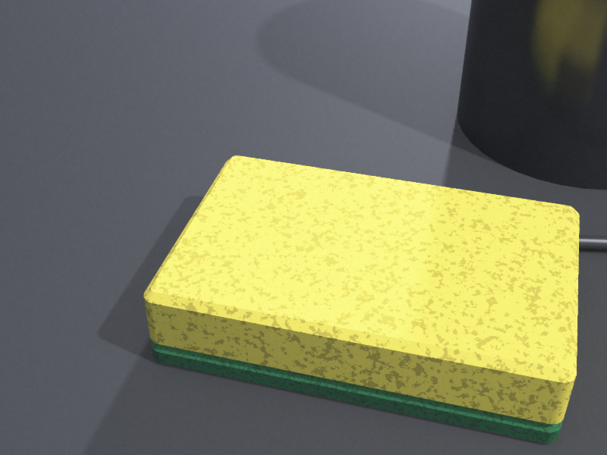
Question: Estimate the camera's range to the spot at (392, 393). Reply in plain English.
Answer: The camera is separated from the spot at (392, 393) by 8.0 inches.

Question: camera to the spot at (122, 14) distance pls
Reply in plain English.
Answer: Looking through the camera, the spot at (122, 14) is about 15.5 inches away.

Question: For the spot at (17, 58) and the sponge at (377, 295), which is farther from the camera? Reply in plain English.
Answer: Comparing the spot at (17, 58) with the sponge at (377, 295), the object at greater depth is the spot at (17, 58).

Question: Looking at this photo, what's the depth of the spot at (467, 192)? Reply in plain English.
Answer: Measured from the camera, the spot at (467, 192) is 9.4 inches away.

